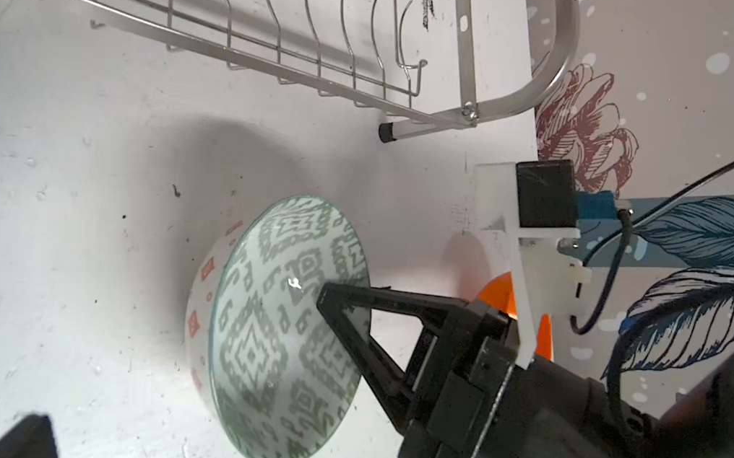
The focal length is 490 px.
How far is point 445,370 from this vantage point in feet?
0.821

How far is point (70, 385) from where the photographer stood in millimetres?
213

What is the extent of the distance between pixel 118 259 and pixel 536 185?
208 millimetres

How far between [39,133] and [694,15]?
2.513ft

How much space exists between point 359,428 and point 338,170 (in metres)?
0.178

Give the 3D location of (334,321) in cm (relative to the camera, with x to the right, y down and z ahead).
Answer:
(-2.1, 4.7, 28.5)

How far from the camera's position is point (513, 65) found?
66.7cm

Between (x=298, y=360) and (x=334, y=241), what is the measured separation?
6.7cm

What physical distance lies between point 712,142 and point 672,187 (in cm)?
6.6

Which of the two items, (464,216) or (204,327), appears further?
(464,216)

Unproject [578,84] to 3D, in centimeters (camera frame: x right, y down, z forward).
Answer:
(30.3, -20.4, 75.6)

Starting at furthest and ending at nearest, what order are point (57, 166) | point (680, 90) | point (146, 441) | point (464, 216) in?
point (680, 90) → point (464, 216) → point (146, 441) → point (57, 166)

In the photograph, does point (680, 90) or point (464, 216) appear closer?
point (464, 216)

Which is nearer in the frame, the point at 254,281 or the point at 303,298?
the point at 254,281

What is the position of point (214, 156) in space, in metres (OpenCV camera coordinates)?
(-0.091, -0.040, 0.275)

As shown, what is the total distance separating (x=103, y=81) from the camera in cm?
21.9

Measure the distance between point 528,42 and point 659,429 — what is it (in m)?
0.688

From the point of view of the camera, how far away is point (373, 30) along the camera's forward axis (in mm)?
403

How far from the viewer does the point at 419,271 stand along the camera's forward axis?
459mm

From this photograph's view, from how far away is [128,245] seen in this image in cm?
23.3

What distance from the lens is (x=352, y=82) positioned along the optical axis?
14.85 inches

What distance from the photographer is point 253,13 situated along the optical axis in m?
0.294

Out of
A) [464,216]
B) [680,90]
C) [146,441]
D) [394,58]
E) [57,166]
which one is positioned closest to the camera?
[57,166]
